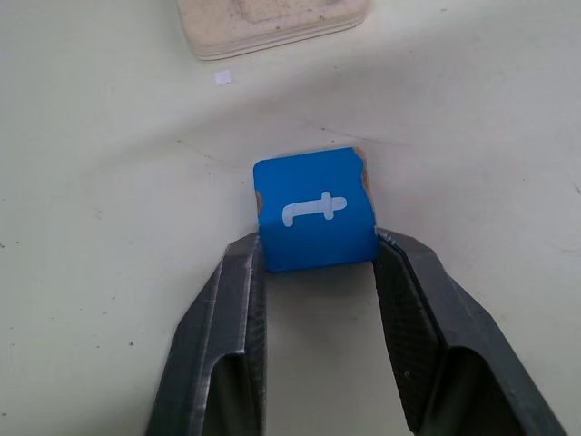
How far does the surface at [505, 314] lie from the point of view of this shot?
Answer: approximately 0.100 m
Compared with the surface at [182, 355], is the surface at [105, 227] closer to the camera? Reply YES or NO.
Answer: NO
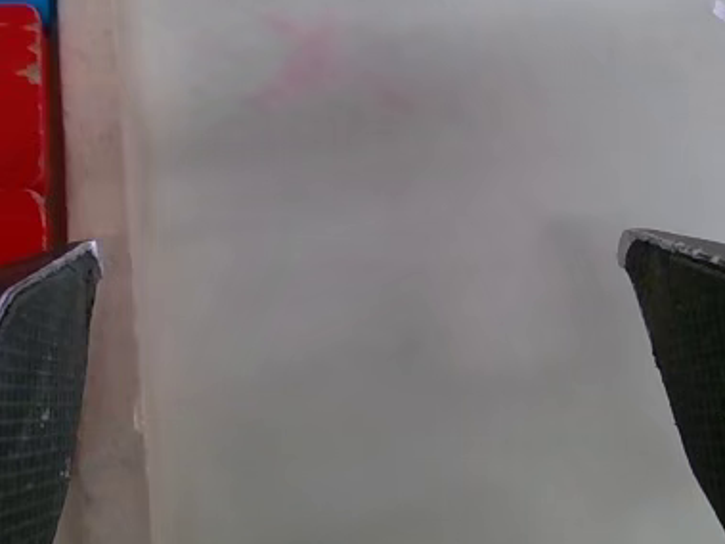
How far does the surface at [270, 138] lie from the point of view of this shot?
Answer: approximately 0.118 m
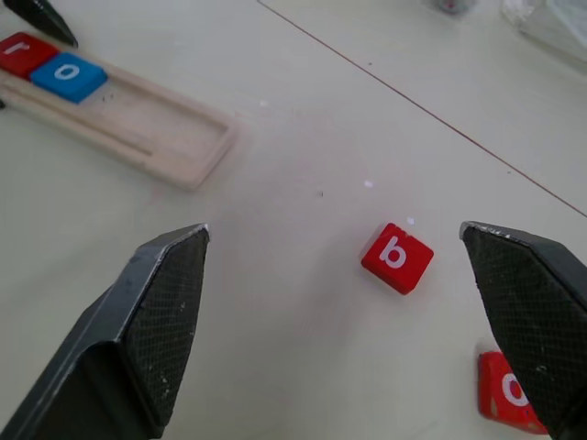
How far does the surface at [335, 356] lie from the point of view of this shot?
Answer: approximately 0.167 m
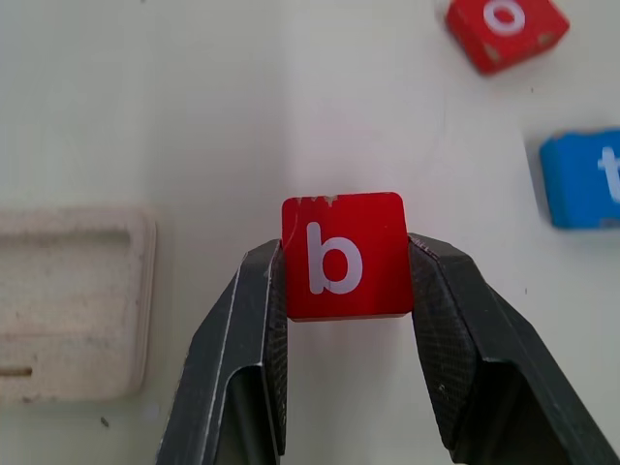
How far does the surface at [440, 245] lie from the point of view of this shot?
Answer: approximately 0.085 m
